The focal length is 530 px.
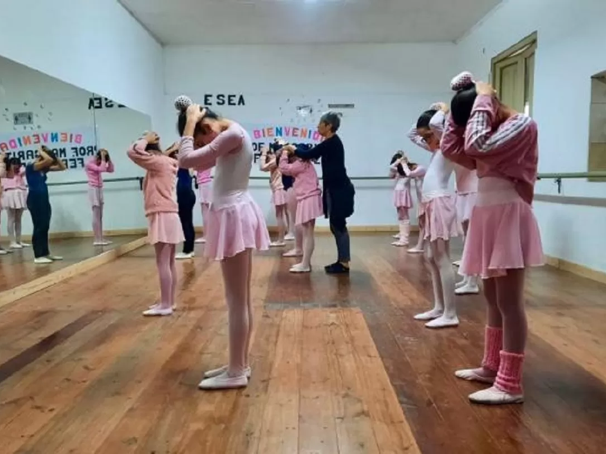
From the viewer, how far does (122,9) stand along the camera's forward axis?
6.82 meters

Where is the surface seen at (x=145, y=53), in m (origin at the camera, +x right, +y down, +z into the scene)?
(-2.34, -2.58, 7.92)

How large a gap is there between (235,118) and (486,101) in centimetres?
740

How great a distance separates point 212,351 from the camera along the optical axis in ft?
9.22

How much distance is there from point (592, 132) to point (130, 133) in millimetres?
5366

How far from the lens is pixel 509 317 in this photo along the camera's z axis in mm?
2082

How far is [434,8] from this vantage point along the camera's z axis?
7.05 m

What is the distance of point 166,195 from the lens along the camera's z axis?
11.6 ft

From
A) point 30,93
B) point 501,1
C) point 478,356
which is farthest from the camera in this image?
point 501,1

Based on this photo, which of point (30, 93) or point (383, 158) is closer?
point (30, 93)

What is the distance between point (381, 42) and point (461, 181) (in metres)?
5.53

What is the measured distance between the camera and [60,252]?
5253 mm

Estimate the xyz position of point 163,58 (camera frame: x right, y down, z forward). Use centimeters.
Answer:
(-234, -282, 895)

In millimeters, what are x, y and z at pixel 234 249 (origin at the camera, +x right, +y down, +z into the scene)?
(-280, 90, 2170)

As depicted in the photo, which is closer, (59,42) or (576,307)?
(576,307)

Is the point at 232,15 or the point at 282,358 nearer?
the point at 282,358

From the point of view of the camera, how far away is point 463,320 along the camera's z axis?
334 centimetres

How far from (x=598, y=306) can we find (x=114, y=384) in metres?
3.16

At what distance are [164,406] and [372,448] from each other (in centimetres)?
87

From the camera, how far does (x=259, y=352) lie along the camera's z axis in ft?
9.14

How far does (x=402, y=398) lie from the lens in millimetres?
2175

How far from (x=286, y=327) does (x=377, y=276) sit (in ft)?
6.08

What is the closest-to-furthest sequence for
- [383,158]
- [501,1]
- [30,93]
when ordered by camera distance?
[30,93] < [501,1] < [383,158]
